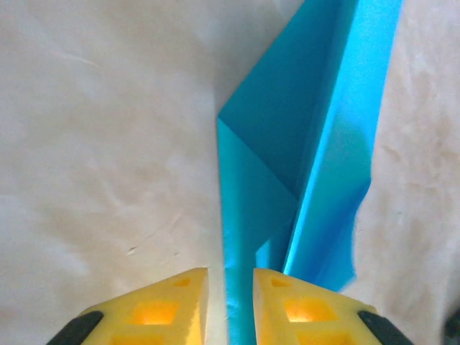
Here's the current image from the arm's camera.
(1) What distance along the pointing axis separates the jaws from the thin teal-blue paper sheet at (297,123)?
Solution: Approx. 2.2 inches.
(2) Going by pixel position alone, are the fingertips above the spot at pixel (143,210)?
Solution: No.
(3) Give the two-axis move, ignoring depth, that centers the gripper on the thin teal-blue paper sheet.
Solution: Jog 1.2 inches right and 1.5 inches up.
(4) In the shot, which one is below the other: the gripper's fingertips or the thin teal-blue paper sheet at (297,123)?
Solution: The gripper's fingertips appear below the thin teal-blue paper sheet at (297,123) in the shot.
